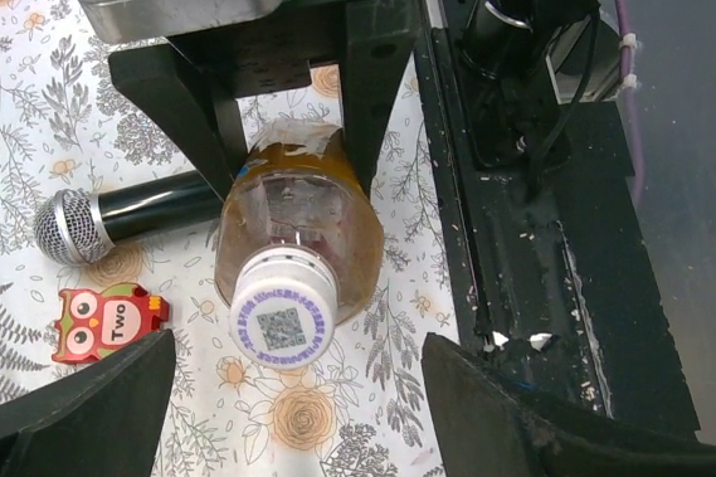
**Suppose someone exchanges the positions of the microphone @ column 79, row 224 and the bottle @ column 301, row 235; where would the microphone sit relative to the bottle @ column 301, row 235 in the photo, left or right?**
right

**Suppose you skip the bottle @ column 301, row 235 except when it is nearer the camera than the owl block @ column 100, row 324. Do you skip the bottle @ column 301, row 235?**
no

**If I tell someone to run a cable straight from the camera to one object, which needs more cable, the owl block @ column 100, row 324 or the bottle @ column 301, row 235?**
the owl block

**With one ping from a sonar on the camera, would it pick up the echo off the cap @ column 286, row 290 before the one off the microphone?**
yes

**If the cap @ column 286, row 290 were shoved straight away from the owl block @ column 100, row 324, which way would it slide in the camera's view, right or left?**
right

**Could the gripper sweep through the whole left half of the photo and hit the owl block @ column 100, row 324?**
yes

